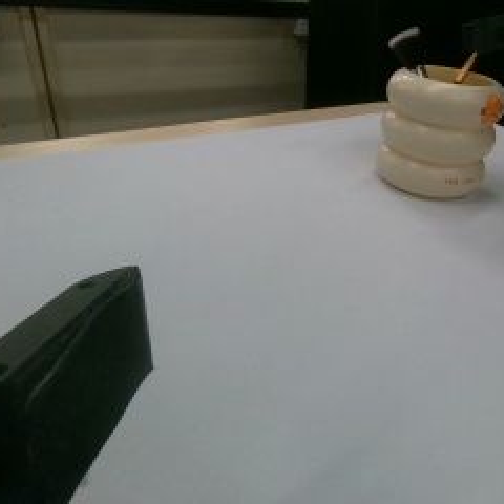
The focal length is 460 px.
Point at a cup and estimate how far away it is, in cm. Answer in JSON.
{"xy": [442, 118], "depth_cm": 36.7}
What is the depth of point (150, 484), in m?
0.166
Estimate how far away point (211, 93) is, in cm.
164.3
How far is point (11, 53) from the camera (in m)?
1.218
